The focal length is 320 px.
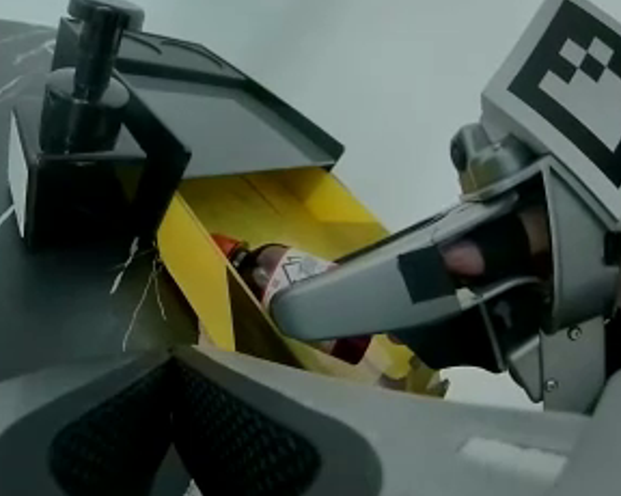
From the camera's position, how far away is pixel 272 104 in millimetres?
347

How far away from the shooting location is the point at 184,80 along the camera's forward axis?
0.920 ft

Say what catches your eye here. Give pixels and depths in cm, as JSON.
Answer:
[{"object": "knob", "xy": [78, 145], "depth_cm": 12.7}, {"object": "box", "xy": [208, 240], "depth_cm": 17.2}]

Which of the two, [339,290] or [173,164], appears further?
[173,164]

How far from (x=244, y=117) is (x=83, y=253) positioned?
0.20 metres

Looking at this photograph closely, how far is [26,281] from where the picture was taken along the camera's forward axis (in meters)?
0.13

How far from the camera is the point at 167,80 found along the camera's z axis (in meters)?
0.26

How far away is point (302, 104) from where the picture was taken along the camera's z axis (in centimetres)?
60.2

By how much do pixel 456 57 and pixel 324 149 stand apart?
1.367 ft

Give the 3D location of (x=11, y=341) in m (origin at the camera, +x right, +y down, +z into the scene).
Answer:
(-0.133, 0.054, 0.112)

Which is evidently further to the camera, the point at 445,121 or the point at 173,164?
the point at 445,121

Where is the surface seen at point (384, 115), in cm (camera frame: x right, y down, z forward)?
(15.1, -24.0, 61.3)

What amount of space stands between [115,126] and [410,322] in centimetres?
16.5

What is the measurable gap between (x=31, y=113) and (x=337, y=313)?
188 mm

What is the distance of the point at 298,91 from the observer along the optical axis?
58.9 centimetres

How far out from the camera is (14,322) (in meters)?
0.12

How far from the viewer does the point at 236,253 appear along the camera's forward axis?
184mm

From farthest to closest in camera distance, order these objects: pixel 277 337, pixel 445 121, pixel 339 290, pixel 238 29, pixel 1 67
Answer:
pixel 445 121 → pixel 238 29 → pixel 1 67 → pixel 277 337 → pixel 339 290
